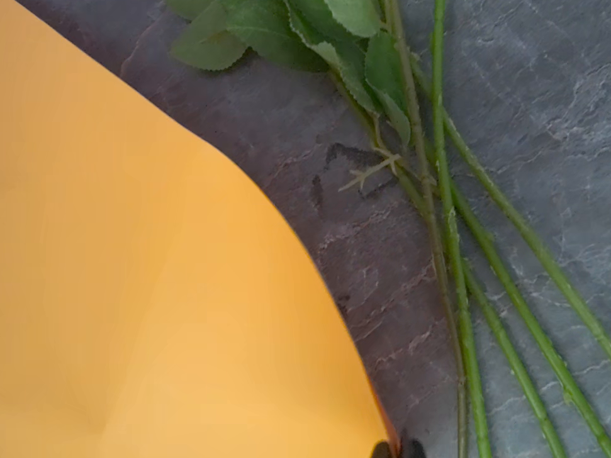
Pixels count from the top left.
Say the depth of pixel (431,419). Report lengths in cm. I'd say 18.8cm.
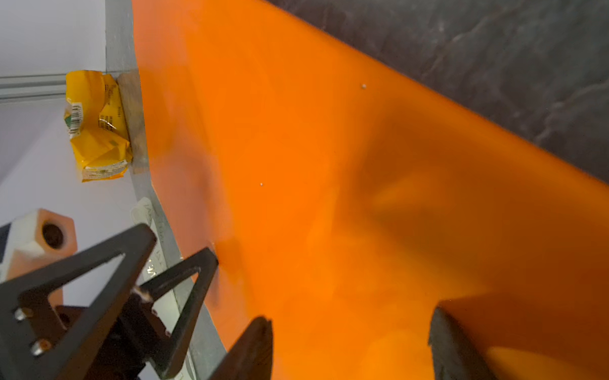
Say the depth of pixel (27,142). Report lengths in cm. I'd say 66.2cm.
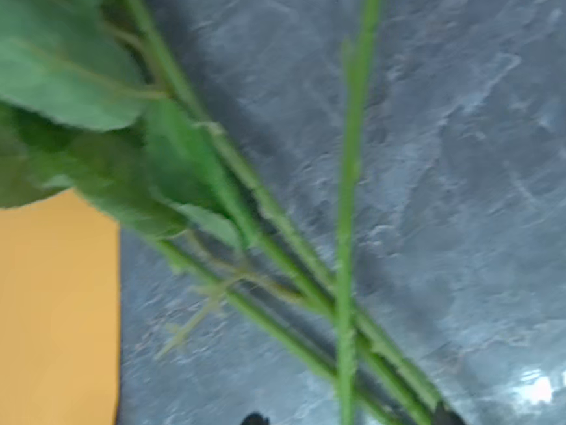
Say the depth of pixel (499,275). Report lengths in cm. I'd say 12.9cm.
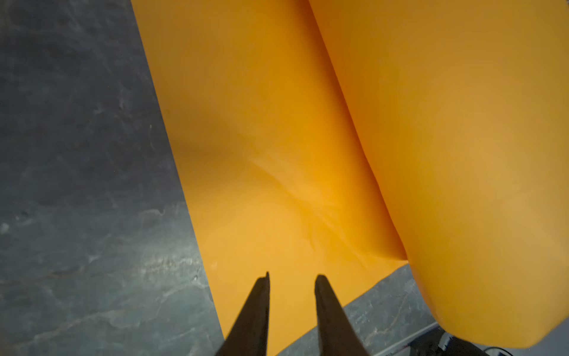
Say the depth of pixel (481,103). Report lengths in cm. I'd say 10.2cm.
